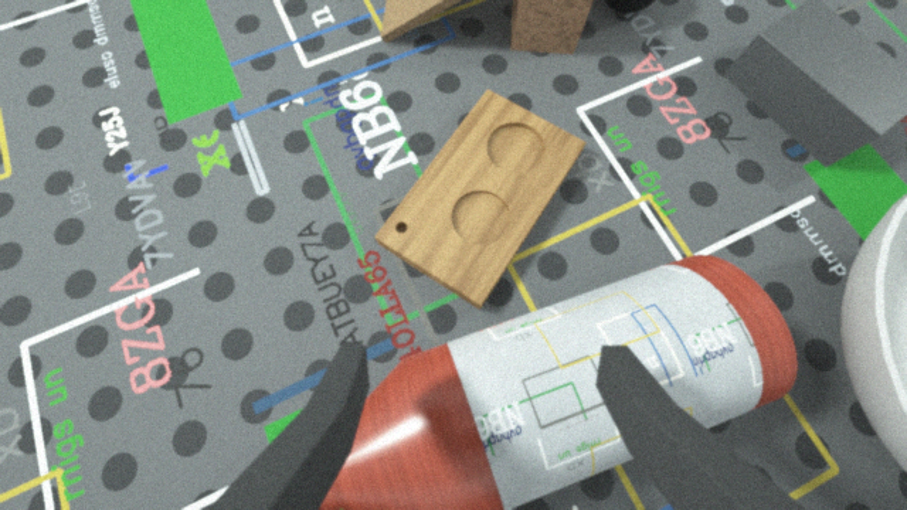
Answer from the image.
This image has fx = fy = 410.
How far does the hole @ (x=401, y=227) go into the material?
roughly 0.7 cm
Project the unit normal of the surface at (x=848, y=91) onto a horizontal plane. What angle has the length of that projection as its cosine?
roughly 90 deg
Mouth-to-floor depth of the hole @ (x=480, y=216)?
roughly 0.3 cm
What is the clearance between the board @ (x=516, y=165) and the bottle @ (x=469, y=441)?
roughly 1.9 cm
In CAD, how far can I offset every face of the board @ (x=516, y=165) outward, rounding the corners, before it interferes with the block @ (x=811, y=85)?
roughly 11.4 cm
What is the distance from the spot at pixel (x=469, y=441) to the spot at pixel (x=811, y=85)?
roughly 26.7 cm
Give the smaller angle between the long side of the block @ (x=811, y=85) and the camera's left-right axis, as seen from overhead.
roughly 54 deg
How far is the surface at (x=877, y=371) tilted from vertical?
roughly 17 deg
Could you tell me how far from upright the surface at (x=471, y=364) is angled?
roughly 51 deg
